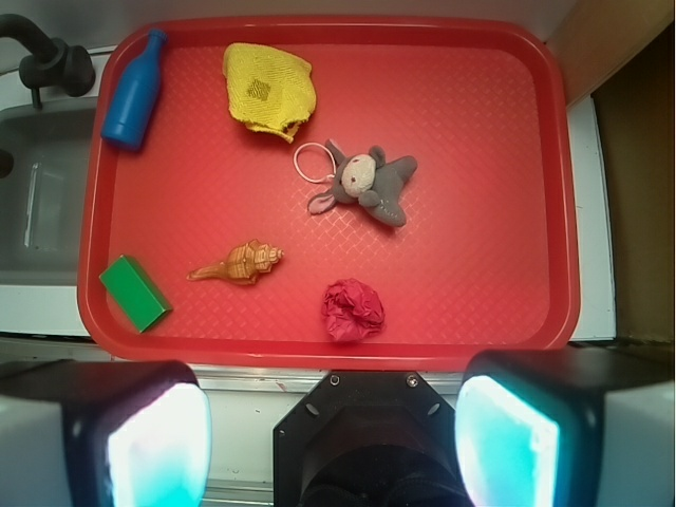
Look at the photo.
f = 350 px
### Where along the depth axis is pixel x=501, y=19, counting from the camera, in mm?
It's about 301 millimetres away.

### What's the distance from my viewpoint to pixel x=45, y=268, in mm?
It's roughly 304 millimetres from the lens.

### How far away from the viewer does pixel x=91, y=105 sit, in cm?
31.6 centimetres.

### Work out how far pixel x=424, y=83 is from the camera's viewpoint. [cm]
Its depth is about 30.9 centimetres.

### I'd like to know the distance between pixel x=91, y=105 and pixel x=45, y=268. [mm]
Roughly 160 millimetres.

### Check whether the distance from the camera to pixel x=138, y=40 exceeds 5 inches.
yes

